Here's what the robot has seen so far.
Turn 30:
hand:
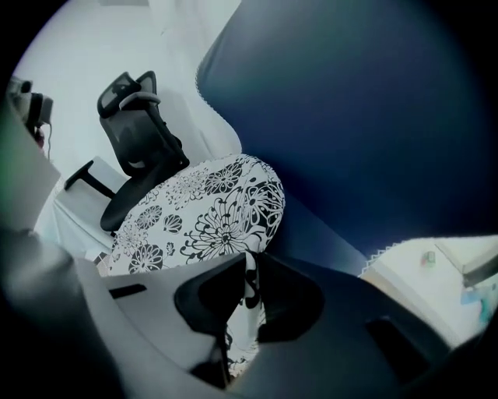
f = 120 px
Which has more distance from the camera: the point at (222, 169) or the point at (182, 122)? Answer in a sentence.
Comparing the point at (222, 169) and the point at (182, 122), the more distant object is the point at (182, 122).
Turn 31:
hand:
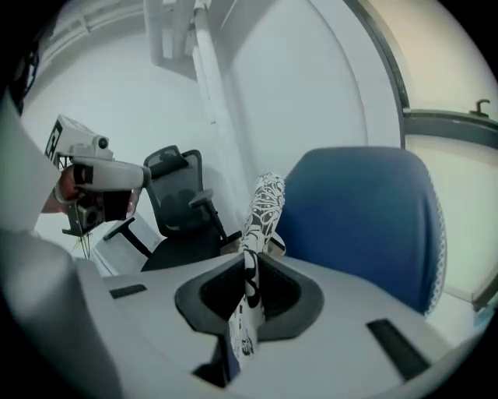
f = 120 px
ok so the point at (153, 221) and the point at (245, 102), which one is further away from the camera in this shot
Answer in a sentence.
From the camera's viewpoint, the farther of the point at (153, 221) and the point at (245, 102) is the point at (153, 221).
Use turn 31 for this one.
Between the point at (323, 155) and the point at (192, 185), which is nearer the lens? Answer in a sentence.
In the depth comparison of the point at (192, 185) and the point at (323, 155), the closer one is the point at (323, 155).
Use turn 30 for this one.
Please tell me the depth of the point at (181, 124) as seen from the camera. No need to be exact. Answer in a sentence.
From the lens, the point at (181, 124) is about 724 mm away.
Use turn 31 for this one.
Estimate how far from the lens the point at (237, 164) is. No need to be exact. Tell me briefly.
The depth of the point at (237, 164) is 643 mm.
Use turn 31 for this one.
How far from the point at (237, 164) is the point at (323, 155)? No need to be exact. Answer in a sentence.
Measured in 3D, the distance from the point at (323, 155) to the point at (237, 164) is 476 mm.
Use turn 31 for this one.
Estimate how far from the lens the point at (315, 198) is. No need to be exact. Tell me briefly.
The point at (315, 198) is at a depth of 256 mm.
